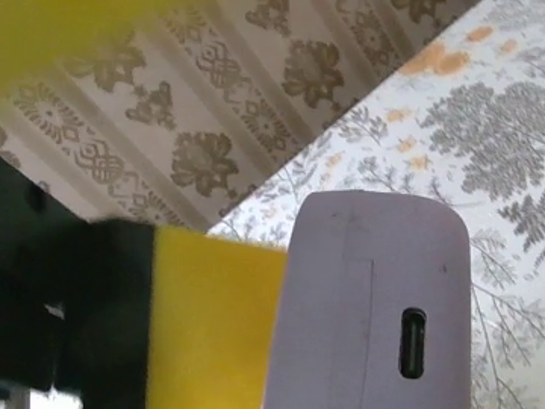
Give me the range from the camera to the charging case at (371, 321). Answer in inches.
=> About 3.0 in.
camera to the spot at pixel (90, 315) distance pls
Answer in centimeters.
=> About 13.0 cm.
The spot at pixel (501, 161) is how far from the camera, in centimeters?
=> About 37.2 cm.
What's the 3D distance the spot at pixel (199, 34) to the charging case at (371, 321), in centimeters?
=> About 51.6 cm.
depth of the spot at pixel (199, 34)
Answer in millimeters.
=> About 557 mm.
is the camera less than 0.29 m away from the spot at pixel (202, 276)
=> Yes.
